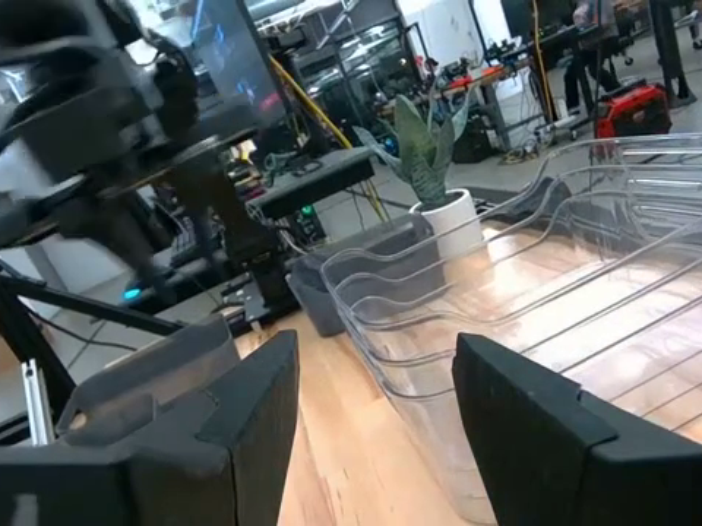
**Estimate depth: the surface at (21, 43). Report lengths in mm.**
221 millimetres

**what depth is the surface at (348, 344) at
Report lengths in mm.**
578 millimetres

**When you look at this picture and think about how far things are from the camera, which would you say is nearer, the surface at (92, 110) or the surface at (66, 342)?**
The surface at (92, 110)

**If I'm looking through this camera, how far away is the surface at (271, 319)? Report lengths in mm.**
738 millimetres

